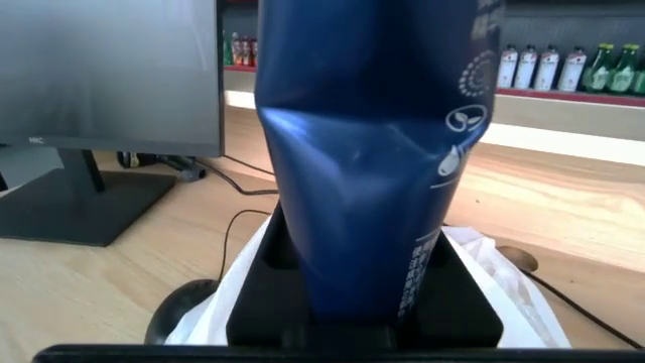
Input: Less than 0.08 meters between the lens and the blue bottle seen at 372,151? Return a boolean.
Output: True
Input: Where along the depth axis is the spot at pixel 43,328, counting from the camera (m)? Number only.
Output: 0.298
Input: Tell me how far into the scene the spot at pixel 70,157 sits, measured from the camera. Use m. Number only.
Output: 0.477
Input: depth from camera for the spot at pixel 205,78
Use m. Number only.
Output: 0.378
